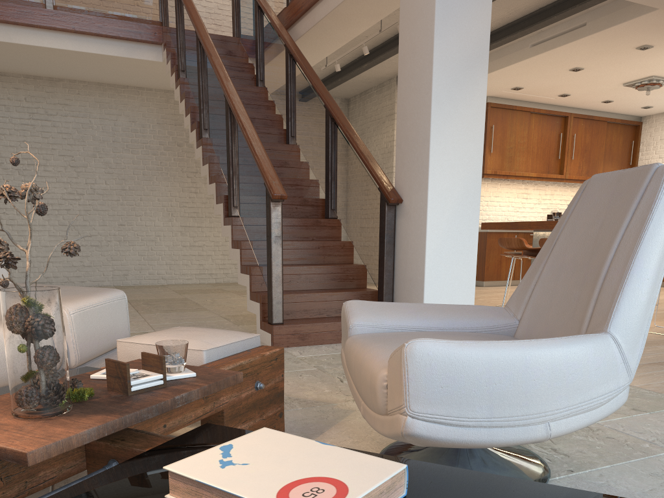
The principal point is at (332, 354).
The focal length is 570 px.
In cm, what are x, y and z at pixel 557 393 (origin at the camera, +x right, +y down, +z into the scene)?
(58, 10, 146)

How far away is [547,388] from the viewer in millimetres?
1444

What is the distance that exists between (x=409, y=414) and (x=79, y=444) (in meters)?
0.74

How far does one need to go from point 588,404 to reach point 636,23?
5.67 metres

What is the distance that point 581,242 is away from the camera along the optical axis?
190 cm

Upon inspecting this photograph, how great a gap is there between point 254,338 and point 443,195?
2270mm

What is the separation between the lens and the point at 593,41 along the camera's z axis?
6014mm

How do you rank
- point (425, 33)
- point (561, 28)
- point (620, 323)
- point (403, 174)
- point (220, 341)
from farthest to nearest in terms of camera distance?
point (561, 28) → point (403, 174) → point (425, 33) → point (220, 341) → point (620, 323)

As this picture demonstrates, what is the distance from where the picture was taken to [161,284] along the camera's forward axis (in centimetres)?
885

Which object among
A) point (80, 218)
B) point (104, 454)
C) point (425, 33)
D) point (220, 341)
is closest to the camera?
point (104, 454)

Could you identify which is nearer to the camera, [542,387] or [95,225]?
[542,387]

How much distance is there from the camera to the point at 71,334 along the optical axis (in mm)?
2408

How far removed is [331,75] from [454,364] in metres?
7.86

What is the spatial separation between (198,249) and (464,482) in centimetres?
852

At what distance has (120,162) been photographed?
8.28 m

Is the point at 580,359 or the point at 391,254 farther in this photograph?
the point at 391,254

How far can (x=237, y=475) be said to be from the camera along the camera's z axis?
0.91 metres

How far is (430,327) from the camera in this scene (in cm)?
218

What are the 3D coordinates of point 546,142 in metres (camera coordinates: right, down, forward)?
(3.43, -3.39, 9.04)

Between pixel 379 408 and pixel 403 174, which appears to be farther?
pixel 403 174

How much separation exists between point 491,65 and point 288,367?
5778 mm

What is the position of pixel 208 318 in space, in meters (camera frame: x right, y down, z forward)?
(-1.17, -0.35, 5.37)

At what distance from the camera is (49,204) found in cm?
801
